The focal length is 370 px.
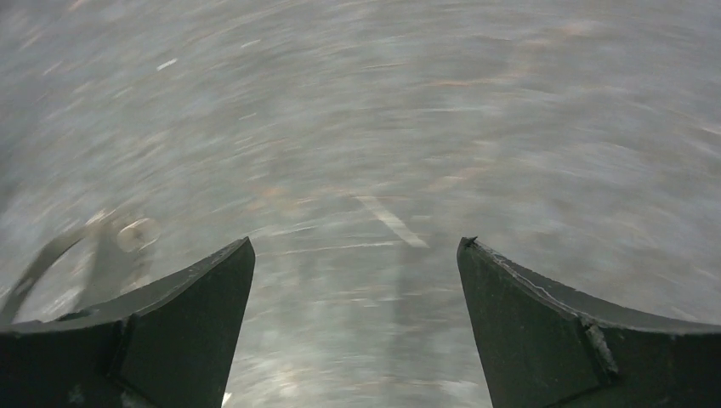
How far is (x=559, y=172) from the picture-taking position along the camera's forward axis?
276mm

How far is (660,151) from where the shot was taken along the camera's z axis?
269 mm

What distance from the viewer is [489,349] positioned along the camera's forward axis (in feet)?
0.374

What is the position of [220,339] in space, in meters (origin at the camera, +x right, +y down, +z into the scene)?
(-0.042, 0.041, 0.113)

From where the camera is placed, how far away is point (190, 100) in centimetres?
37.5

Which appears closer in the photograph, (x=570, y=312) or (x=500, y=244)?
(x=570, y=312)

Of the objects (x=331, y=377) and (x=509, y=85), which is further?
(x=509, y=85)

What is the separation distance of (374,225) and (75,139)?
0.336 m

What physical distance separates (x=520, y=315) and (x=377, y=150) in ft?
0.768

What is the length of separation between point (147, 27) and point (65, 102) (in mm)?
126

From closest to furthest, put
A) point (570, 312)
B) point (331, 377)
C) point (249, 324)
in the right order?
point (570, 312) < point (331, 377) < point (249, 324)

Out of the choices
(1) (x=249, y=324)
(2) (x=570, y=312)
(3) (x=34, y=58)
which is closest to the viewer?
(2) (x=570, y=312)

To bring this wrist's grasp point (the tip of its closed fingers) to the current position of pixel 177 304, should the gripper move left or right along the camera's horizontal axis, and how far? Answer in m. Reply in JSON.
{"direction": "left", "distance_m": 0.041}

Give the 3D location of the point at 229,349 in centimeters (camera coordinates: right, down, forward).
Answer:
(-4.3, 4.8, 12.1)

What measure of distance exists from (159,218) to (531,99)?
33.7 centimetres

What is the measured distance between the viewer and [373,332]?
9.99 inches

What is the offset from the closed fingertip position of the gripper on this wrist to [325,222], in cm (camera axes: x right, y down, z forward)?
(-2.5, -0.3, 14.4)

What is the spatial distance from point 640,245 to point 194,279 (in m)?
0.277

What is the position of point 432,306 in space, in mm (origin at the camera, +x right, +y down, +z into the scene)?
(51, 70, 254)

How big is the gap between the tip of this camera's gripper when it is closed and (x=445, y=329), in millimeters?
132

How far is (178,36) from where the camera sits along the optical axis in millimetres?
419

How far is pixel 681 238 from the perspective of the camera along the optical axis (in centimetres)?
24.3

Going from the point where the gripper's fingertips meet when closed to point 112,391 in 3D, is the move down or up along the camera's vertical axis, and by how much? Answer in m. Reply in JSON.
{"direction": "down", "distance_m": 0.016}

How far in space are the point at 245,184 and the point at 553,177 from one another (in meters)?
0.250

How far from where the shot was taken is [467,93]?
0.318 metres

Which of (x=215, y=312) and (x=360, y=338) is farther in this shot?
(x=360, y=338)

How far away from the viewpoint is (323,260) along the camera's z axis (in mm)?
281
